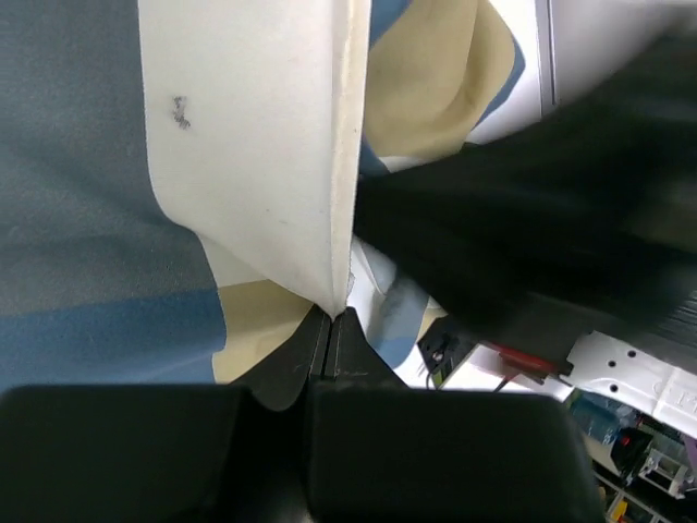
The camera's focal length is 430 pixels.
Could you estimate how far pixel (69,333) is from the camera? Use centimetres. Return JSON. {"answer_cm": 13.6}
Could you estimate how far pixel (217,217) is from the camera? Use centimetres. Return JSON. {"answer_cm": 14.5}
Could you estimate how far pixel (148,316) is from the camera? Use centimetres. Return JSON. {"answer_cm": 15.2}
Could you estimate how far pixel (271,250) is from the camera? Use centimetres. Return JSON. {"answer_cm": 14.1}
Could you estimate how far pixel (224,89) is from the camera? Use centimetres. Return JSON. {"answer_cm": 13.1}
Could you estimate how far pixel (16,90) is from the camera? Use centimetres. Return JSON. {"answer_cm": 11.5}
